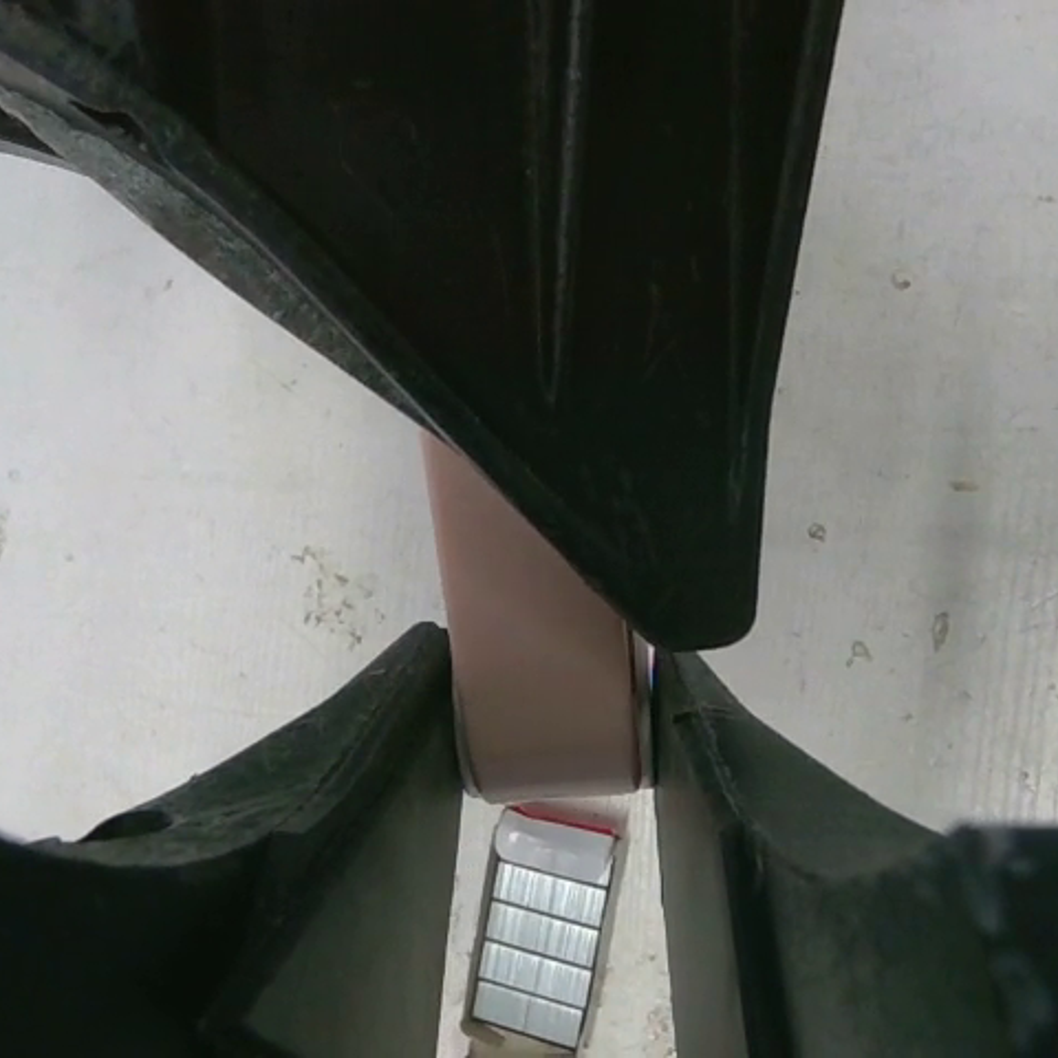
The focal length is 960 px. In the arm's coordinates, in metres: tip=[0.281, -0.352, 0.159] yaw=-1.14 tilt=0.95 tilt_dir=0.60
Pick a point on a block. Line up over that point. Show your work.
Block: at (530, 640)
Spot straight below the gripper: (554, 648)
Error right in the image ~ 0.006 m (as if seen from straight overhead; perspective puts the point's pixel left of the landing spot)
Error up in the image ~ 0.004 m
Image right, in the arm's axes = (cos(yaw), sin(yaw)) = (cos(-1.14), sin(-1.14)) = (0.418, -0.909)
Image up, in the arm's axes = (-sin(yaw), cos(yaw)) = (0.909, 0.418)
Move = error right * image right + error up * image up = 0.006 * (0.418, -0.909) + 0.004 * (0.909, 0.418) = (0.006, -0.004) m
Target = tip + move = (0.281, -0.352) + (0.006, -0.004) = (0.287, -0.356) m
Length of the move = sqrt(0.006**2 + (-0.004)**2) = 0.007 m
Lined up before moving (within 0.02 m)? 0.007 < 0.02, so yes
